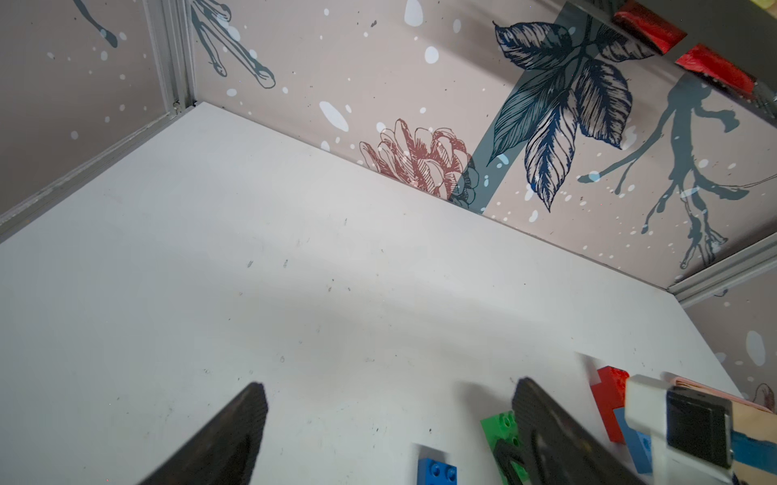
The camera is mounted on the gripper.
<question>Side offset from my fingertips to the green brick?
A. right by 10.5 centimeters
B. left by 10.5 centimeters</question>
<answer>A. right by 10.5 centimeters</answer>
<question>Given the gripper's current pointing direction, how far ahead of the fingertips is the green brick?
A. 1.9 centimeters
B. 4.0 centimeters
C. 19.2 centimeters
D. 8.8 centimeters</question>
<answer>D. 8.8 centimeters</answer>
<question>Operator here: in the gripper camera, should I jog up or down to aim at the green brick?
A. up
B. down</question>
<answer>B. down</answer>
